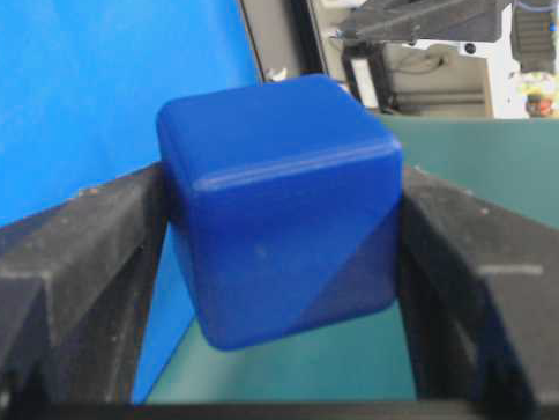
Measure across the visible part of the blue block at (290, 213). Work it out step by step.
Real size ~ 5.4 cm
Edge pixels: (268, 84), (310, 327)
Apparent size = sqrt((310 - 268)**2 + (327 - 84)**2) = 247 px
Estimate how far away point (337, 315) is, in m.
0.151
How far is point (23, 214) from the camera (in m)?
0.488
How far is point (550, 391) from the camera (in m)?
0.077
